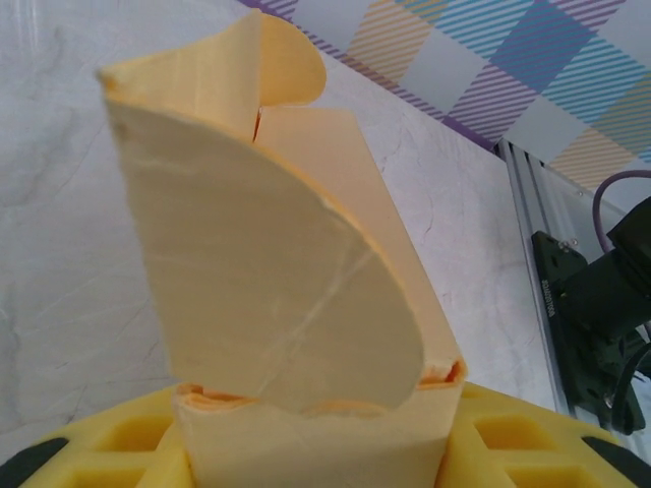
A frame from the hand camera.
farther from camera (pixel x=467, y=218 vs the box at x=285, y=253)	pixel x=467, y=218
nearest pick (pixel x=284, y=229, pixel x=491, y=366)	pixel x=284, y=229
measured depth of pixel x=63, y=321	18.2cm
pixel x=409, y=120 distance from lens	48.8cm
depth reading for pixel x=390, y=385	5.7cm
pixel x=370, y=450 depth value	6.2cm
Euclidean distance pixel x=370, y=450 to the box at x=285, y=253	3.5cm
